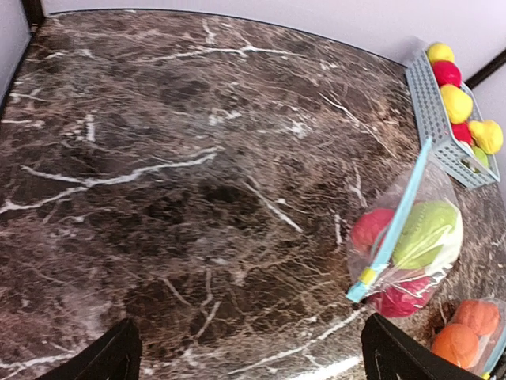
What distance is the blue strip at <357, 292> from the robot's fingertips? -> 15.5cm
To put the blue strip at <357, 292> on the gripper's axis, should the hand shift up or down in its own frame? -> down
